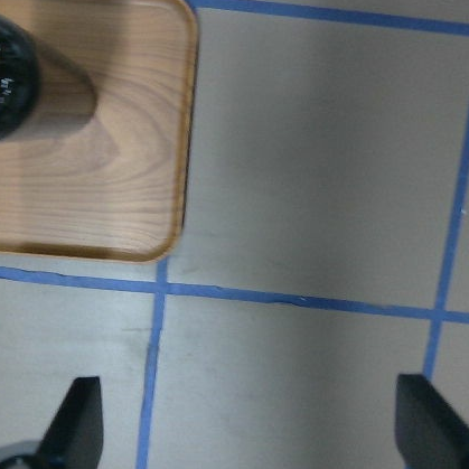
Q1. How far off are the gripper fingertips from the tray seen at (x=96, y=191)? Roughly is fine.
A1. 30 centimeters

